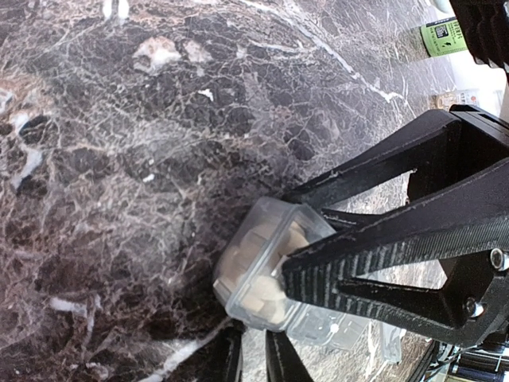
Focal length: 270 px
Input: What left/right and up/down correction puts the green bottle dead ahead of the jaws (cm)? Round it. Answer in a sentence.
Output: The lateral and vertical move bringing the gripper in line with the green bottle is 25 cm to the right and 17 cm up.
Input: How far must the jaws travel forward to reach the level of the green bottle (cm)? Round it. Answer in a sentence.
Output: Only counting the approach direction, the green bottle is forward of the fingertip plane by 25 cm.
